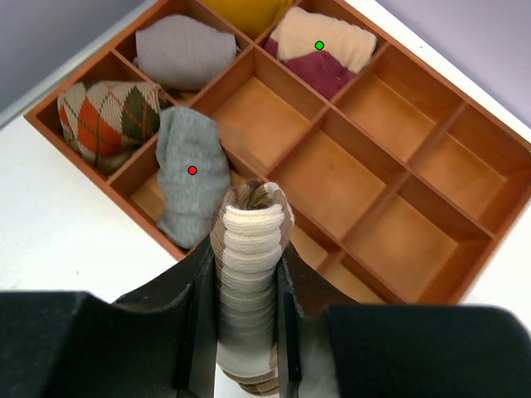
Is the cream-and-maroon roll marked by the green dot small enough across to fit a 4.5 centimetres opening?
nope
